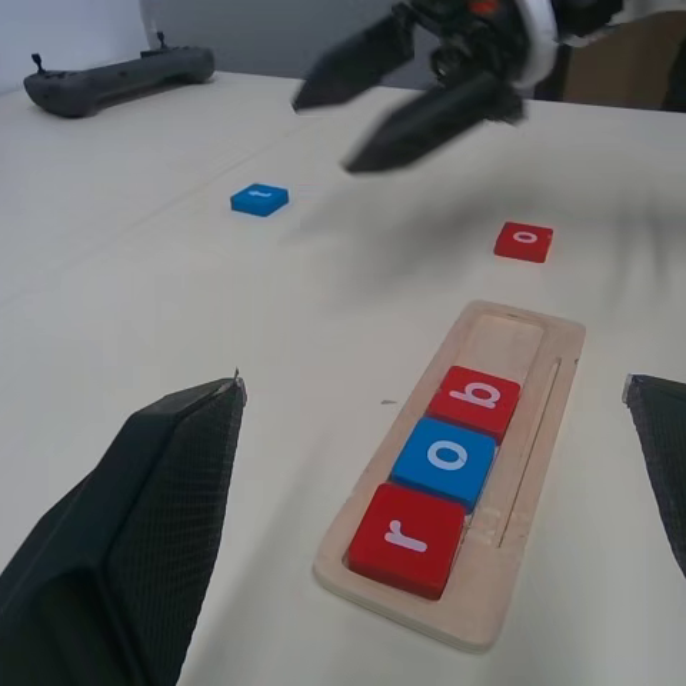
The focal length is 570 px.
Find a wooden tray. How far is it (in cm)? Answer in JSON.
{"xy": [529, 349], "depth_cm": 25.7}
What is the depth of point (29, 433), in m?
0.22
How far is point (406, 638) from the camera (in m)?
0.16
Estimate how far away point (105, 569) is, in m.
0.06
